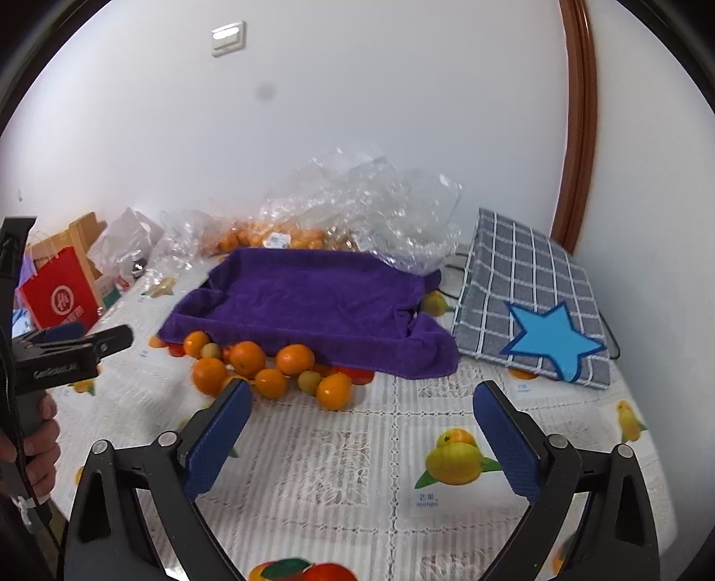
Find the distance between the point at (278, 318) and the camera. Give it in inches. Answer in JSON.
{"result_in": 14.3}
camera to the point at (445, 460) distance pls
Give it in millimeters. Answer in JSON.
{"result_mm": 208}
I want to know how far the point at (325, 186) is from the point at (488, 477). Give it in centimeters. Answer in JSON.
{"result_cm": 54.7}
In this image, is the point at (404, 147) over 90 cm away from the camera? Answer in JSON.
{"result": false}
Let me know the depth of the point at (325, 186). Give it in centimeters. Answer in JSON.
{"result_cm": 52.0}
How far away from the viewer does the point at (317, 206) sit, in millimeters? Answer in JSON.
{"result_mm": 533}
